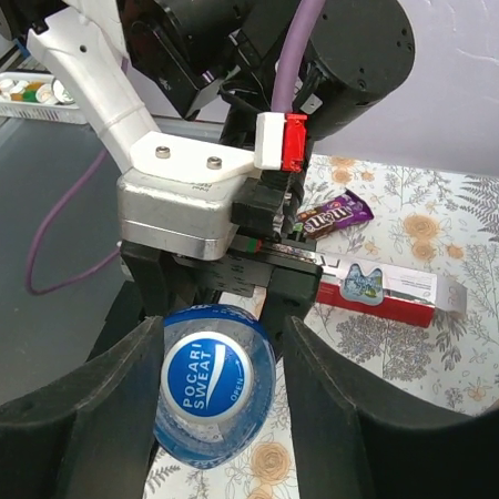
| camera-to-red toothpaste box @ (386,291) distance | 48.7 centimetres |
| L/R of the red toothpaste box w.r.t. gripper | Right |
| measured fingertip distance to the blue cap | 1.9 centimetres |
